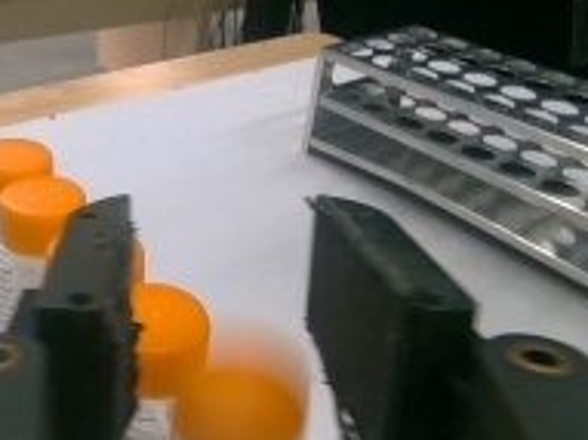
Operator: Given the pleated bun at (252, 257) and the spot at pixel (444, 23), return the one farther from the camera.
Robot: I can't answer that: there isn't a pleated bun in the photo.
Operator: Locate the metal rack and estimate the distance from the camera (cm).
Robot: (561, 183), 38.3 cm
